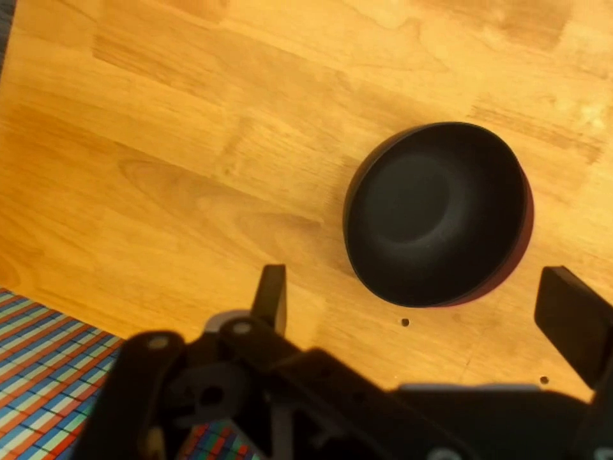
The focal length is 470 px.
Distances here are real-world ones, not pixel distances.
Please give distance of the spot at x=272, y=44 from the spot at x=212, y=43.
Straight line: 6.5 centimeters.
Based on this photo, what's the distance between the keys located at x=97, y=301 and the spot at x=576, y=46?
This photo doesn't show any keys.
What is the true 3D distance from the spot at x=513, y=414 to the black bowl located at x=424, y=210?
~40.4 centimeters
